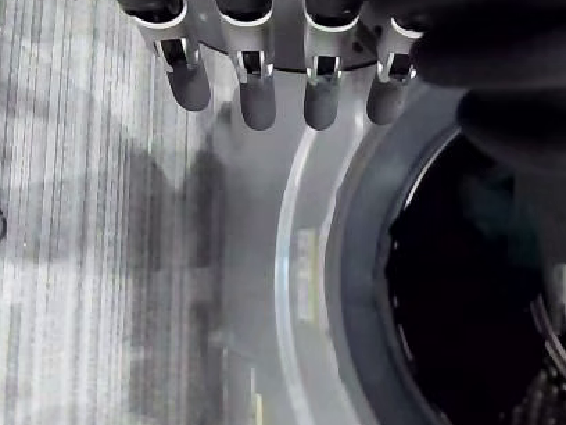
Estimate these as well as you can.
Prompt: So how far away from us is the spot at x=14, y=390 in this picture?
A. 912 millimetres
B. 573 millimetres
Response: B

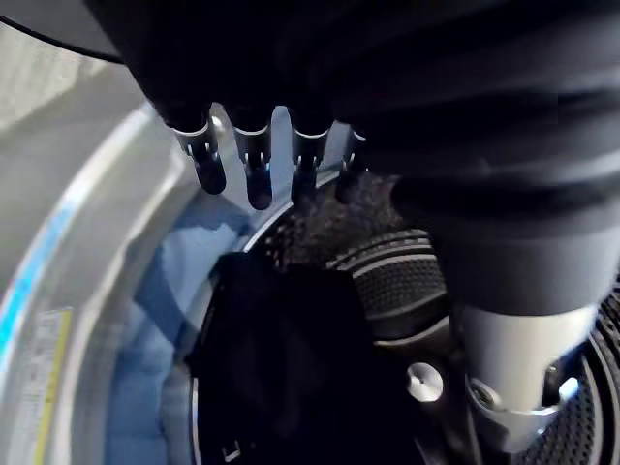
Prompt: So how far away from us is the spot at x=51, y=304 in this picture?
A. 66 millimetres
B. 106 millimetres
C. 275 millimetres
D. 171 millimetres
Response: D

